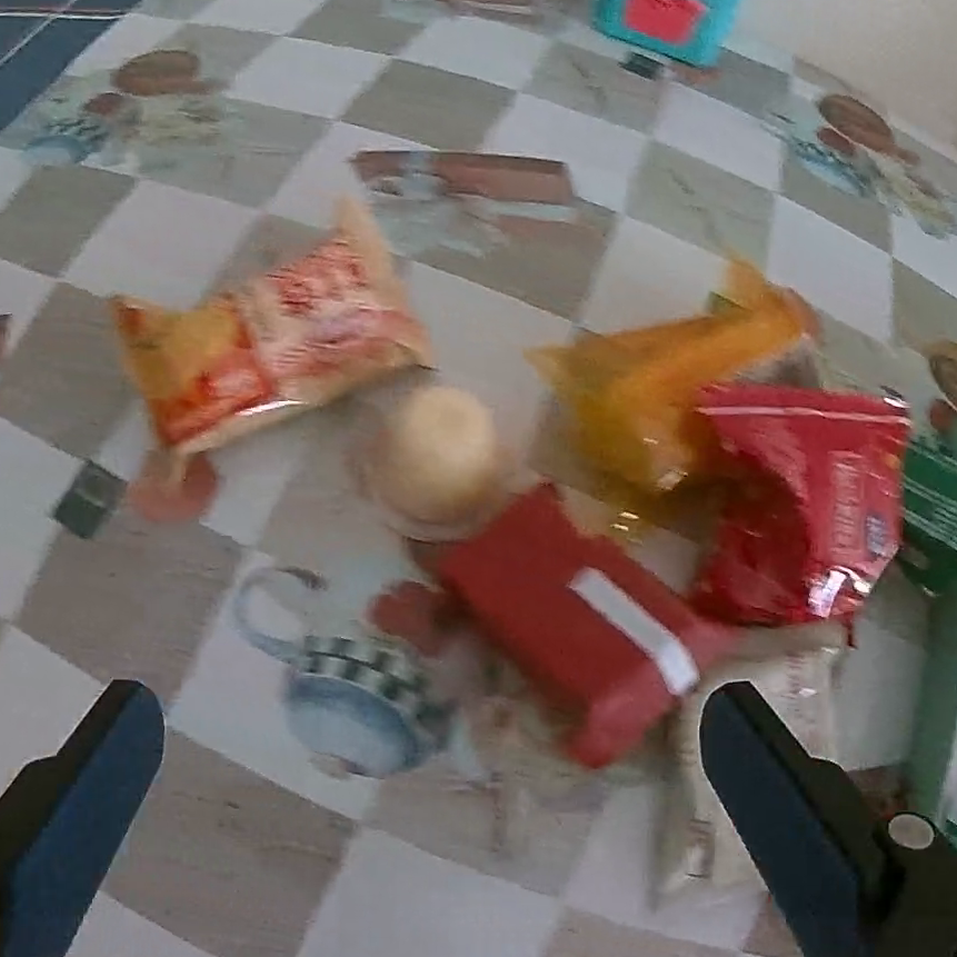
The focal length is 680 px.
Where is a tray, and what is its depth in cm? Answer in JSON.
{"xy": [941, 680], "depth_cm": 18.4}
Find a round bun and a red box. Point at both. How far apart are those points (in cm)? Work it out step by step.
Round bun: pixel (441, 447), depth: about 18.6 cm
Red box: pixel (575, 625), depth: about 17.2 cm
Difference across the image: about 5.8 cm
Depth difference = 18.6 - 17.2 = 1.4 cm
Total distance = sqrt(difference across the image^2 + depth difference^2) = sqrt(5.8^2 + 1.4^2) = 6.0 cm
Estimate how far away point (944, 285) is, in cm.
26.0
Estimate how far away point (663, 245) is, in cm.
25.4
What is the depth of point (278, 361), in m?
0.200
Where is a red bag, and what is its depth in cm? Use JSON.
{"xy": [808, 502], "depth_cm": 16.7}
